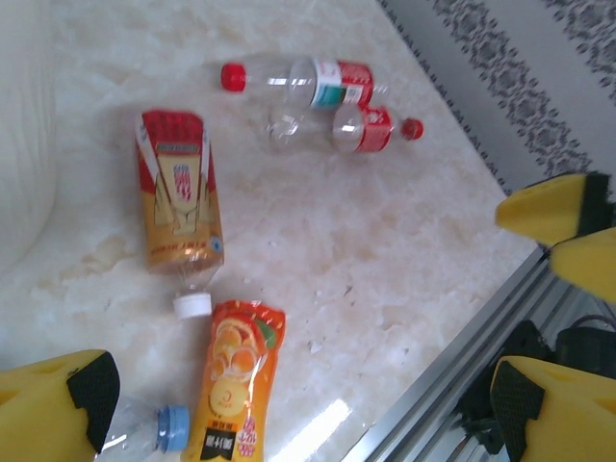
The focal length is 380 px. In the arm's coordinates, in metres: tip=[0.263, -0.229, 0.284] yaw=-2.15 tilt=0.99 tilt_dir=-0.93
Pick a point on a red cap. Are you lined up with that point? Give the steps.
Red cap: at (234, 71)
Going straight down, the gripper lands at: (152, 399)
Gap right in the image ≈ 0.023 m
Gap up in the image ≈ 0.325 m
Image right, in the arm's axes = (cos(yaw), sin(yaw)) = (cos(-2.15), sin(-2.15)) = (-0.547, -0.837)
Image up, in the arm's axes = (-sin(yaw), cos(yaw)) = (0.837, -0.547)
Move = gap right × image right + gap up × image up = 0.023 × (-0.547, -0.837) + 0.325 × (0.837, -0.547) = (0.259, -0.197) m
Goal = tip + move = (0.263, -0.229) + (0.259, -0.197) = (0.522, -0.426) m
Distance to move = √(0.259² + (-0.197)²) = 0.325 m
Lined up (within 0.02 m)? 0.325 ≥ 0.02, so no
